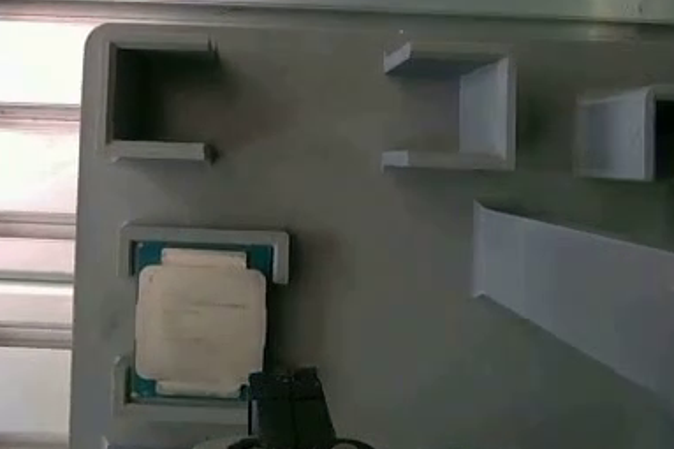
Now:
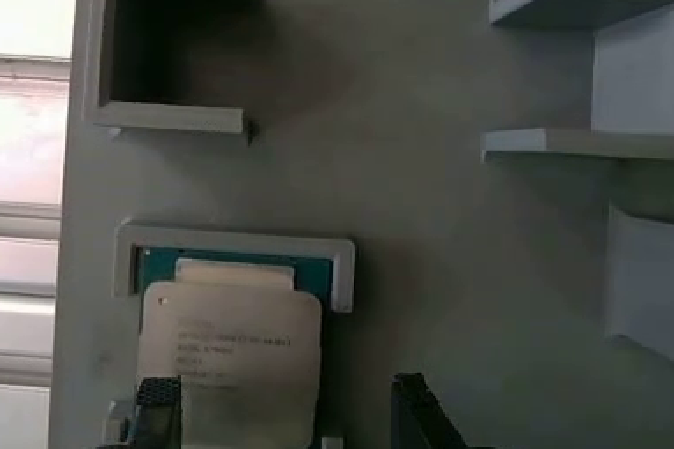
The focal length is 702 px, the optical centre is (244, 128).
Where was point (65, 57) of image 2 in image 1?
[75, 104]
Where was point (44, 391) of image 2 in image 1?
[63, 352]
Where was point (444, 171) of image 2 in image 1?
[354, 181]
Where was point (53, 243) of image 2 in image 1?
[69, 242]
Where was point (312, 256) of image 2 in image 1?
[258, 244]
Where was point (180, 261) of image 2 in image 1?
[164, 250]
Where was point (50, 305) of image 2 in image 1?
[66, 287]
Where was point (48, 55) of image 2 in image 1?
[61, 102]
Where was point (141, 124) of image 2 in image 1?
[135, 155]
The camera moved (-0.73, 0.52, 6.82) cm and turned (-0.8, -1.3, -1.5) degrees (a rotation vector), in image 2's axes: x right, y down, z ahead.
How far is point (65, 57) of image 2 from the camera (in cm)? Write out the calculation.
In image 1: (75, 104)
Lens distortion: small
With the camera's turn undone = (75, 104) rotated by (0.8, 1.3, 1.5) degrees = (92, 90)
Shift in y = 90 − 57 = 33 px
Pixels from centre = 90 − 128 = -38 px
Depth = (focal length × move down − pixels from centre × move ahead) ÷ shift = (702 × 0.52 − (-38) × 6.82) ÷ 33 = (365.04 − (-259.16)) ÷ 33 = 624.2 ÷ 33 = 18.9 cm
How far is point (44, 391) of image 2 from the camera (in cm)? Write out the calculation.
In image 1: (63, 352)
Lens distortion: small
With the camera's turn undone = (63, 352) rotated by (0.8, 1.3, 1.5) degrees = (75, 335)
Shift in y = 335 − 391 = -56 px
Pixels from centre = 335 − 128 = 207 px
Depth = (focal length × move down − pixels from centre × move ahead) ÷ shift = (702 × 0.52 − 207 × 6.82) ÷ (-56) = (365.04 − 1411.74) ÷ (-56) = -1046.7 ÷ (-56) = 18.7 cm
